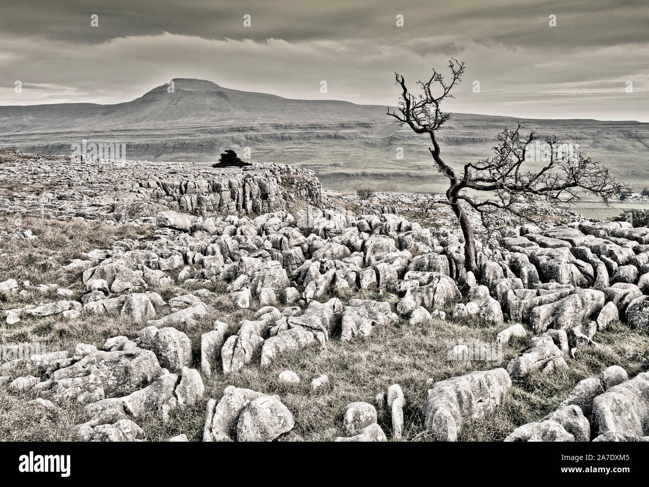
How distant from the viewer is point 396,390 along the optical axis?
8.15 metres

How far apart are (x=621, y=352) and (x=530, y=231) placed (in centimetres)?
1240

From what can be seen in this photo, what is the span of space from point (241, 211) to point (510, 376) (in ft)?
94.1

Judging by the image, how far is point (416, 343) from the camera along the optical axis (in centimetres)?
1103

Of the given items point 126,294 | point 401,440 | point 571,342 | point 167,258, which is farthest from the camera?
point 167,258

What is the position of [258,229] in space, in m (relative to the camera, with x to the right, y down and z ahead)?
(-4.00, -0.85, 23.06)

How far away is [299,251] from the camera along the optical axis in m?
19.1

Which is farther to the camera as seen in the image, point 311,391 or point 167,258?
point 167,258

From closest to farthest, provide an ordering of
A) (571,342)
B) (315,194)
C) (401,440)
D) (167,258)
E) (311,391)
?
1. (401,440)
2. (311,391)
3. (571,342)
4. (167,258)
5. (315,194)

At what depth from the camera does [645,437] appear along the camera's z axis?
20.4 feet

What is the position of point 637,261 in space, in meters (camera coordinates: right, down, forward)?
(12.46, 0.72, 15.22)

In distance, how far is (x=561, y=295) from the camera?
41.8ft

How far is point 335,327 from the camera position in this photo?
1217 centimetres

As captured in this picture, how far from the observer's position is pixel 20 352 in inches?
393

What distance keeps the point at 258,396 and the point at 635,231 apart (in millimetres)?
20540

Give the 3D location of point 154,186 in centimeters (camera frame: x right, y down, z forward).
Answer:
(-1407, -475, 3169)

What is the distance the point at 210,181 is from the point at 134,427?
2935 cm

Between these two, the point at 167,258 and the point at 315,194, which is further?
the point at 315,194

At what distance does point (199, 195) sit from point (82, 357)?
23.9 metres

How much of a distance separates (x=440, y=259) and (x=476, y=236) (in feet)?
26.7

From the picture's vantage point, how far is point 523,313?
1258cm

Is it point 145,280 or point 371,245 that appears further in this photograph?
point 371,245

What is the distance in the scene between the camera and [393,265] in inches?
654
